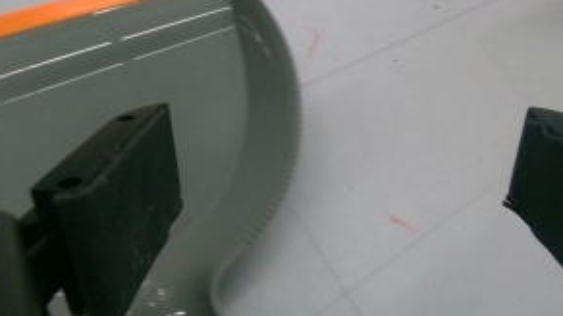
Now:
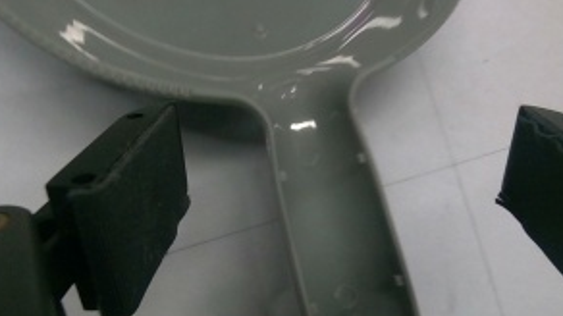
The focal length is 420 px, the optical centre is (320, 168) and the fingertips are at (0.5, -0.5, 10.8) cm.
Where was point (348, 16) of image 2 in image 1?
[212, 200]
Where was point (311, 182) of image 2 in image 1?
out of view
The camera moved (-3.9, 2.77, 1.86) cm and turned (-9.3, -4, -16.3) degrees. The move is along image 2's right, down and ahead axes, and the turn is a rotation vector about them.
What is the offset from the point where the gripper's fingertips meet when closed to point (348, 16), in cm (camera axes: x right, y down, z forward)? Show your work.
Same point in image 1: (212, 200)
Lens distortion: small
With the camera's turn undone = (212, 200) rotated by (9.3, 4, 16.3) degrees = (247, 105)
Disparity in x = 247 - 348 = -101 px
Pixels from centre = 247 - 320 = -73 px
Depth = (focal length * move right - pixels from centre * move ahead) / disparity = (420 * (-3.9) - (-73) * 1.86) / (-101) = (-1638 - (-135.78)) / (-101) = -1502.22 / (-101) = 14.9 cm
Right of the camera = (x - centre x) * depth / focal length = (348 - 320) * 14.9 / 420 = 1.0 cm
Down from the camera = (y - centre y) * depth / focal length = (16 - 168) * 14.9 / 420 = -5.4 cm
From the fingertips = (right, down, depth) - fingertips = (1.0, -5.4, 14.9) - (0.5, -0.5, 10.8) = (0.5, -4.9, 4.1) cm
Between the fingers? no
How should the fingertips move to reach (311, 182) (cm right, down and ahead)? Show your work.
Same point in image 1: out of view, so can't triangulate
Estimated depth ≈ 12.0 cm
Right of the camera = (x - centre x) * depth / focal length = (311 - 320) * 12.0 / 420 = -0.3 cm
Down from the camera = (y - centre y) * depth / focal length = (182 - 168) * 12.0 / 420 = 0.4 cm
From the fingertips = (right, down, depth) - fingertips = (-0.3, 0.4, 12.0) - (0.5, -0.5, 10.8) = (-0.8, 0.9, 1.2) cm
Between the fingers? maybe
